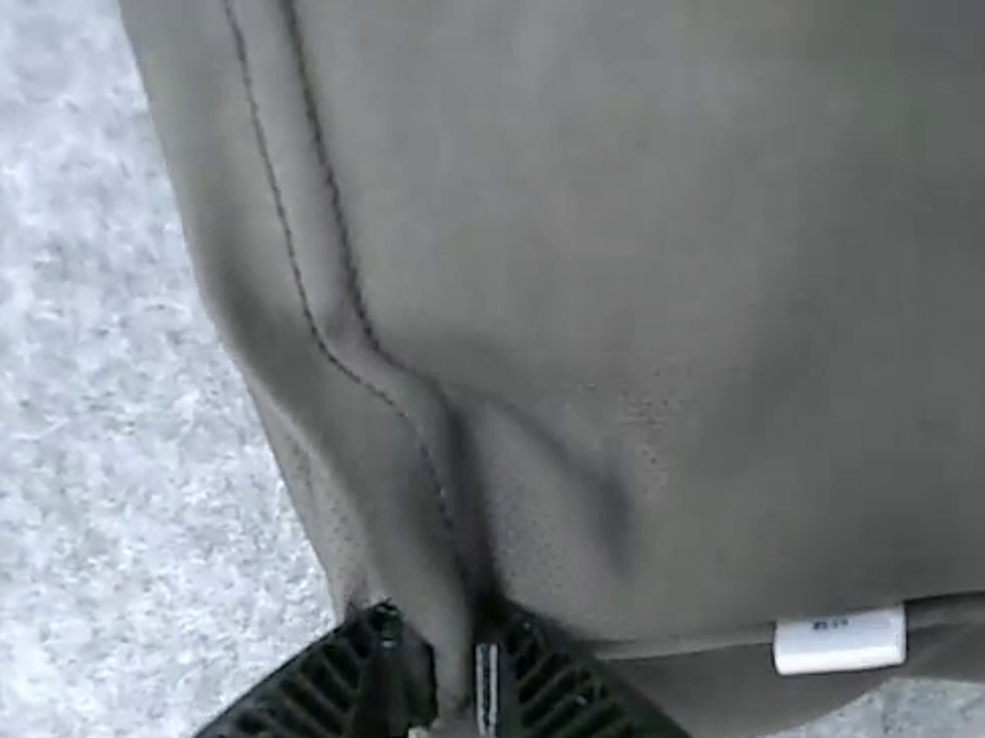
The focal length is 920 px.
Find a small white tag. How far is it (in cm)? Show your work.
Pixel: (858, 641)
Opposite edges: (776, 651), (904, 635)
Size in pixels = √((904 - 776)² + (651 - 635)²) = 129 px
True size ≈ 1.7 cm
Depth = focal length × true size / size in pixels = 920 × 1.7 / 129 = 12.1 cm
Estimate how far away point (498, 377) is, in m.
0.12
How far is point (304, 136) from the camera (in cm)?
11.3
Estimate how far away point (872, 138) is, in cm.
11.1
